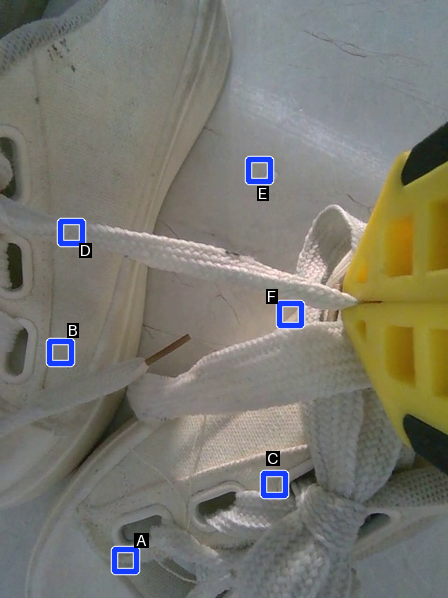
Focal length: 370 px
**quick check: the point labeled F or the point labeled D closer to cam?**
The point labeled D

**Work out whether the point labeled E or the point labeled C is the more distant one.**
The point labeled E

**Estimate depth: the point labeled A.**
12 centimetres

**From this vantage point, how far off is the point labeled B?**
13 centimetres

